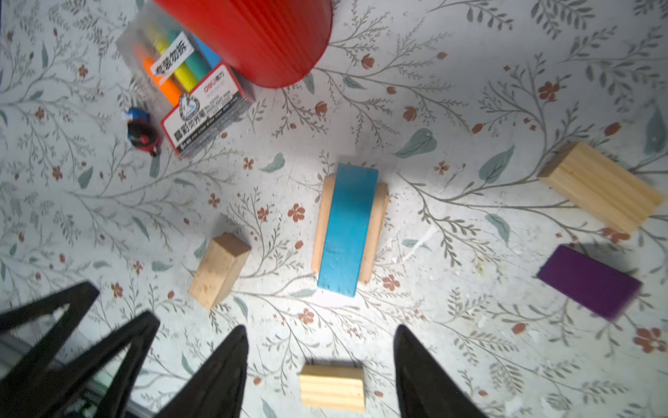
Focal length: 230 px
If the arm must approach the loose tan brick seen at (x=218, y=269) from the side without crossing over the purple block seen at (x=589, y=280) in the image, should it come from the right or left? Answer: Left
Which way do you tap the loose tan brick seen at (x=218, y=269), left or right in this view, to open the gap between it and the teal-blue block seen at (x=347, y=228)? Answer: Left
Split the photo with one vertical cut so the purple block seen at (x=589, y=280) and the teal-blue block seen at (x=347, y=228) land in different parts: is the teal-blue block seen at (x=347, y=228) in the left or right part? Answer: Left
